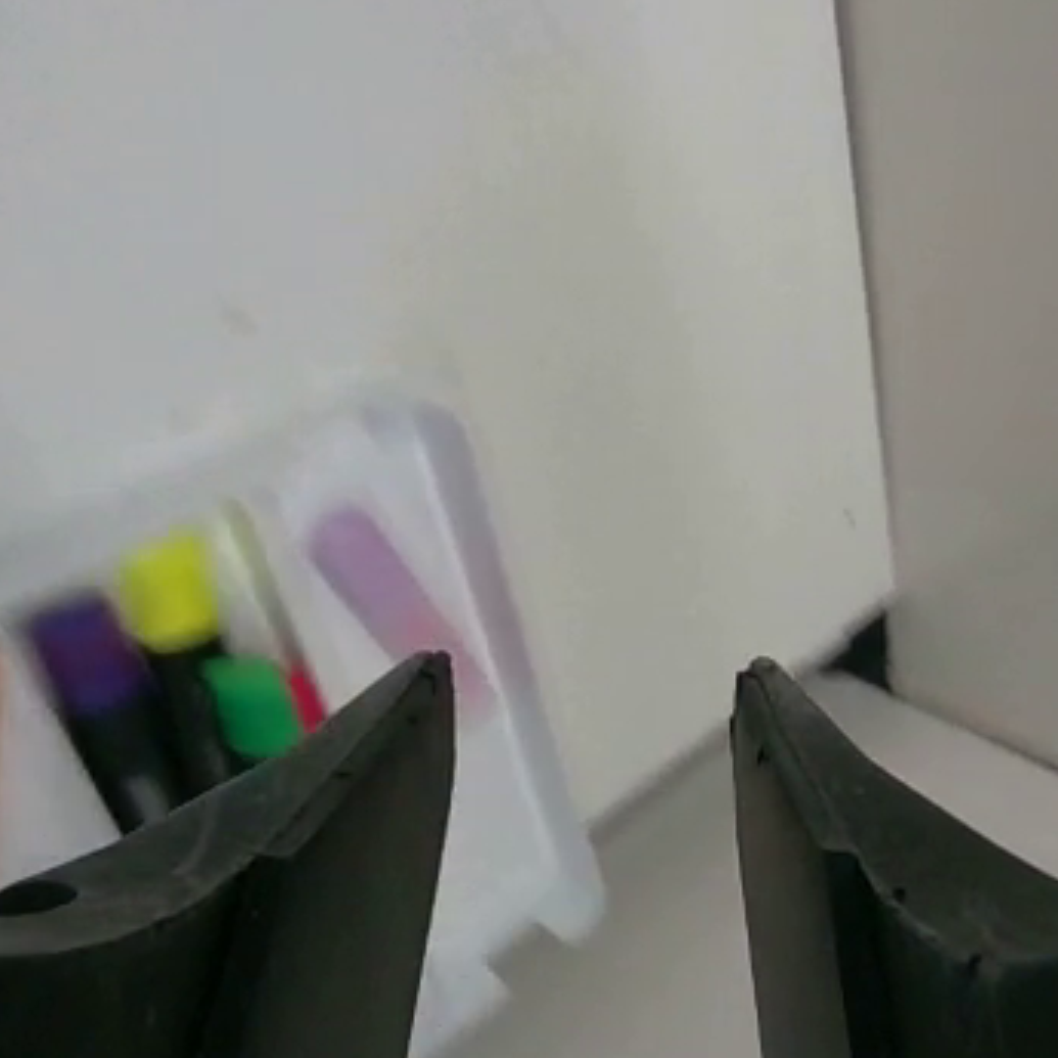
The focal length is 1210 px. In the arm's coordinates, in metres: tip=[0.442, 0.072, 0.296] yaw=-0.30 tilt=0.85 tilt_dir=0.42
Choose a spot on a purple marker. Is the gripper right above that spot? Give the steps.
Purple marker: pixel (102, 691)
Spot straight below the gripper: (2, 343)
Gap right in the image ~ 0.007 m
Gap up in the image ~ -0.110 m
Image right, in the arm's axes = (cos(yaw), sin(yaw)) = (cos(-0.30), sin(-0.30)) = (0.955, -0.296)
Image up, in the arm's axes = (-sin(yaw), cos(yaw)) = (0.296, 0.955)
Move = gap right * image right + gap up * image up = 0.007 * (0.955, -0.296) + (-0.110) * (0.296, 0.955) = (-0.026, -0.107) m
Target = tip + move = (0.442, 0.072) + (-0.026, -0.107) = (0.416, -0.035) m
Length of the move = sqrt((-0.026)**2 + (-0.107)**2) = 0.110 m
Lined up (within 0.02 m)? 0.110 >= 0.02, so no
